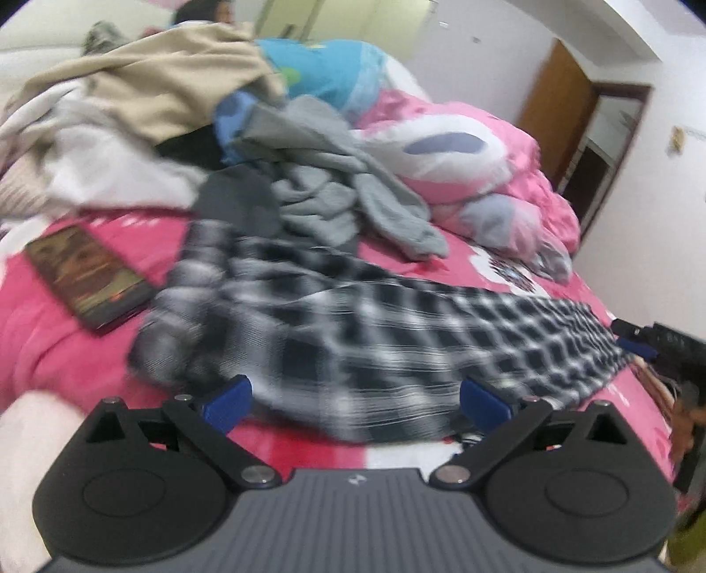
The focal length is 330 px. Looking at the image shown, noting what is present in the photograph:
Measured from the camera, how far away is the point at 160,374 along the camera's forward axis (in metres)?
0.165

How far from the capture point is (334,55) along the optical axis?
2.068 feet

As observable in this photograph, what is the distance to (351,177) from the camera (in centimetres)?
48.5

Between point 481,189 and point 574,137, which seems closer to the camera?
point 481,189

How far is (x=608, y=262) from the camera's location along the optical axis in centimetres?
168.2

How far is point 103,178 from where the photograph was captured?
0.269m

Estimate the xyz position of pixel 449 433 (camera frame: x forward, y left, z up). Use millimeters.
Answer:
(235, -74, -101)

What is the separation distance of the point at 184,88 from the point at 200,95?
0.026 m

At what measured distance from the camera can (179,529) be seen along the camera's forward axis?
41mm

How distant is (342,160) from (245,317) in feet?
1.111

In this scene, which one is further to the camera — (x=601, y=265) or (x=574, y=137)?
(x=574, y=137)

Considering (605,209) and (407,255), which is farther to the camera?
(605,209)

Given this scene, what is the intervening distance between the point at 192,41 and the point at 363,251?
419mm

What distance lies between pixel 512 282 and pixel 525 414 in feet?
2.106

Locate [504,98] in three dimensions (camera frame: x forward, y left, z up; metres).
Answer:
(2.152, -1.249, 1.709)

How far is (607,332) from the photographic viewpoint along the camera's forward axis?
68.1cm

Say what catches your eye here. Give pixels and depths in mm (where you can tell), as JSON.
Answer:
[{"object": "white wall", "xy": [653, 212]}, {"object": "blue cushion", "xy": [327, 71], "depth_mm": 601}, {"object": "black-and-white checked garment", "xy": [375, 335]}, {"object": "bed", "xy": [66, 344]}, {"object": "dark flat phone-like slab", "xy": [88, 278], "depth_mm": 207}]

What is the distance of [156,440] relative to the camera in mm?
76
